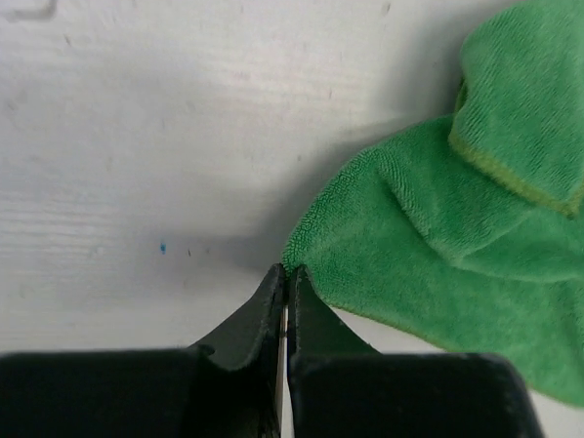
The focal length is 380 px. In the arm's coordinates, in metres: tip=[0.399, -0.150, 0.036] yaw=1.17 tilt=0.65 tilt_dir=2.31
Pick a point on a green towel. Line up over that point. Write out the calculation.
Green towel: pixel (463, 262)
Going straight down, the gripper lands at: (277, 248)
Error right in the image ~ 0.087 m
Error up in the image ~ -0.010 m
Image right, in the arm's axes = (cos(yaw), sin(yaw)) = (cos(1.17), sin(1.17)) = (0.390, 0.921)
Image up, in the arm's axes = (-sin(yaw), cos(yaw)) = (-0.921, 0.390)
Move = error right * image right + error up * image up = 0.087 * (0.390, 0.921) + (-0.010) * (-0.921, 0.390) = (0.043, 0.076) m
Target = tip + move = (0.399, -0.150) + (0.043, 0.076) = (0.442, -0.074) m
Distance to move = sqrt(0.043**2 + 0.076**2) = 0.087 m
Already lined up (within 0.02 m)? 0.087 >= 0.02, so no
